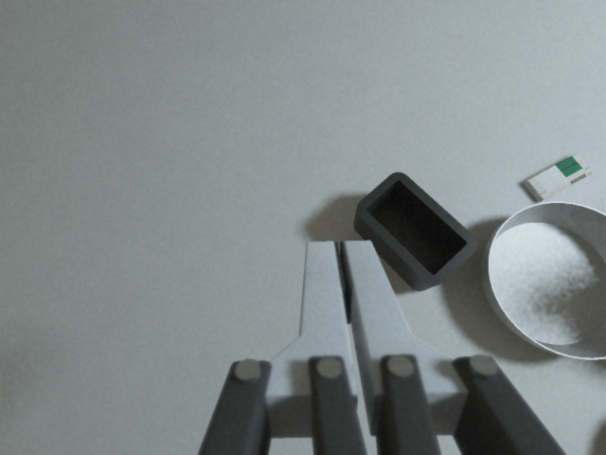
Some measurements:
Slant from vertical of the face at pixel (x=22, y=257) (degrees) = 90
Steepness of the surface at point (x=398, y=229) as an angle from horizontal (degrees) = 0
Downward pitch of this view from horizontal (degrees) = 73
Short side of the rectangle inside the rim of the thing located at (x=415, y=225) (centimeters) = 4
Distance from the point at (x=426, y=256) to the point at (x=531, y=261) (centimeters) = 9
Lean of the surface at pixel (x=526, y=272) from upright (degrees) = 90
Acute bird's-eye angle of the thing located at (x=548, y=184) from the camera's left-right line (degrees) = 28
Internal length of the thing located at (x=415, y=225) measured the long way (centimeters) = 7
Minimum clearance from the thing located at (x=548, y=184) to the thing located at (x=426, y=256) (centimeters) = 9
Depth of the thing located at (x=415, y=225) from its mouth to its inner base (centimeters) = 4
